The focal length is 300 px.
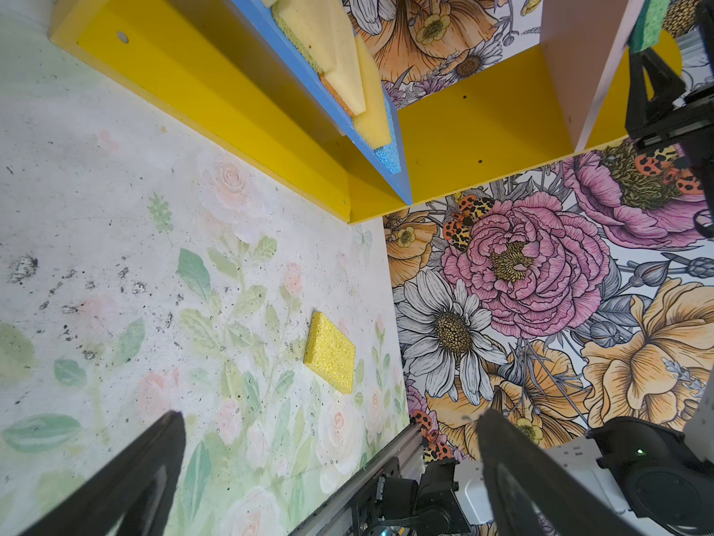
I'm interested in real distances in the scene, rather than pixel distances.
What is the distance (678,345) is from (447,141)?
60.0 cm

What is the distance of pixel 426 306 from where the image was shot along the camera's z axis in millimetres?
877

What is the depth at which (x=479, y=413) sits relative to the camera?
0.79 meters

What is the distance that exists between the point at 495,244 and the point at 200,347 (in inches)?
30.04

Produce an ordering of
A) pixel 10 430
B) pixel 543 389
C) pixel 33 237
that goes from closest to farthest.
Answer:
pixel 10 430 < pixel 33 237 < pixel 543 389

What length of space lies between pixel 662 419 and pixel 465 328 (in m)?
0.38

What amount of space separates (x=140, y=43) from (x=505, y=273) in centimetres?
82.4

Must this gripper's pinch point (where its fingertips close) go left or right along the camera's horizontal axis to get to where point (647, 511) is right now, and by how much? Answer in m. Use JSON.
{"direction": "right", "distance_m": 0.315}

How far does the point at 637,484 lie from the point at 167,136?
1.967ft

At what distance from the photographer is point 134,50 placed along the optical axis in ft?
0.83

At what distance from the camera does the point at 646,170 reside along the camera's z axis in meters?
0.72

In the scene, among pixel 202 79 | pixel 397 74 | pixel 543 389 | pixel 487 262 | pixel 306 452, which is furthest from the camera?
pixel 487 262

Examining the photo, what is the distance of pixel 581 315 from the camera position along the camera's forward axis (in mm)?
730

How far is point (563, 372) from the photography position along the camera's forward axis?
0.73 m

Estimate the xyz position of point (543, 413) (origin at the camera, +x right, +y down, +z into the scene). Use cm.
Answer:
(42.0, 30.9, 73.4)

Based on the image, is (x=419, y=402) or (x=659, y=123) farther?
(x=419, y=402)

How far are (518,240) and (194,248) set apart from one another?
2.537 feet

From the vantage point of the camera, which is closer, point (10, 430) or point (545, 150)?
point (10, 430)

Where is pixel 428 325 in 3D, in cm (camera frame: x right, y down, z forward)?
(19.6, 14.9, 86.8)

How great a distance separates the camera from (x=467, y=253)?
0.85 metres

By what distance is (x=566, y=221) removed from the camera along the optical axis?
76.9 centimetres

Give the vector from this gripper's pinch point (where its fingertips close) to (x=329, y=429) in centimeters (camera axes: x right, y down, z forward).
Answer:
(-3.4, 17.1, 34.8)

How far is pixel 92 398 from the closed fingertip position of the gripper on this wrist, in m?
0.20

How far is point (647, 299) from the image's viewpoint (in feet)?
2.26

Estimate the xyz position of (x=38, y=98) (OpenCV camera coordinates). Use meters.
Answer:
(-0.226, -0.112, 0.192)

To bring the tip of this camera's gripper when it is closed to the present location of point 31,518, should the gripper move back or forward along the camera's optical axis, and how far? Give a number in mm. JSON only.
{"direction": "forward", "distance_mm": 66}

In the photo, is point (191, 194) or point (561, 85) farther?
point (561, 85)
